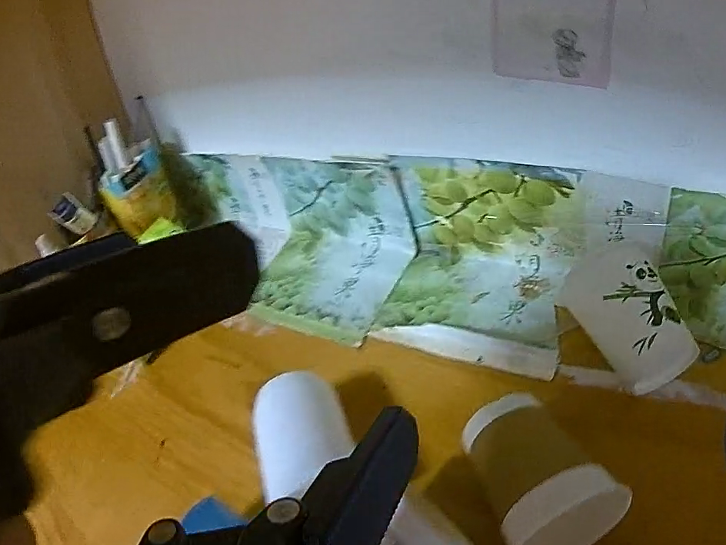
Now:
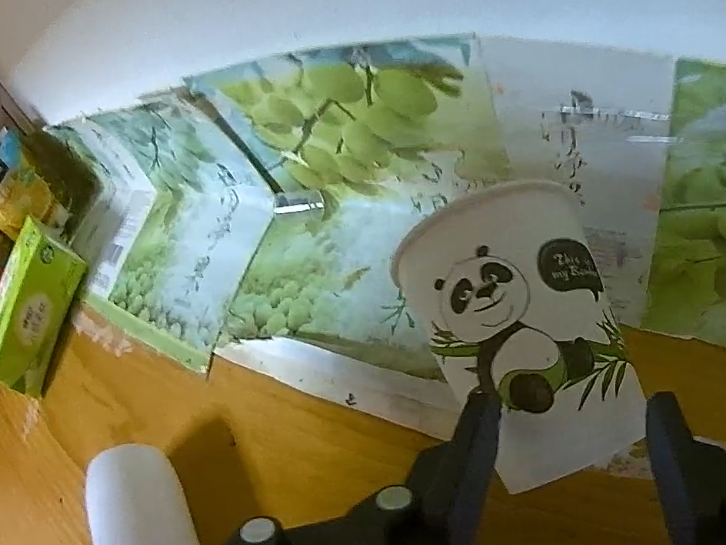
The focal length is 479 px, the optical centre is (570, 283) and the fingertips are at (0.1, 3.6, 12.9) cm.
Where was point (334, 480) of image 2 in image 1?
[468, 402]
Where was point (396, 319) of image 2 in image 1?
[509, 319]
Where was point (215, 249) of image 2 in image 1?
[362, 274]
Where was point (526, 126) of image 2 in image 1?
[598, 217]
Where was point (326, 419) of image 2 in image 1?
[462, 370]
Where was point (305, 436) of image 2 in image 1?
[447, 380]
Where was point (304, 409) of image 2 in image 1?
[445, 365]
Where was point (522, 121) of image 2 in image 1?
[597, 214]
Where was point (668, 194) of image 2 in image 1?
[664, 255]
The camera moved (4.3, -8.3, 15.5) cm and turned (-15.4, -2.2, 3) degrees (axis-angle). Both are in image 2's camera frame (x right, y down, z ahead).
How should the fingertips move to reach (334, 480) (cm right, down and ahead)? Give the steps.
Same point in image 1: (468, 402)
Lens distortion: too large to triangulate
Depth ≈ 17.0 cm
Right of the camera ≈ -9.9 cm
Down from the camera ≈ 8.2 cm
From the fingertips = (right, down, depth) - fingertips = (-9.9, 8.2, 17.0) - (0.1, 3.6, 12.9) = (-10.0, 4.6, 4.1) cm
If I closed now, would that point be between the fingertips? no
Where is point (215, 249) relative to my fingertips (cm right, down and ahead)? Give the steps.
Same point in image 1: (362, 274)
Lens distortion: too large to triangulate
Depth ≈ 22.7 cm
Right of the camera ≈ -21.2 cm
Down from the camera ≈ -2.0 cm
From the fingertips = (right, down, depth) - fingertips = (-21.2, -2.0, 22.7) - (0.1, 3.6, 12.9) = (-21.3, -5.6, 9.8) cm
If I closed now, would that point be between the fingertips? no
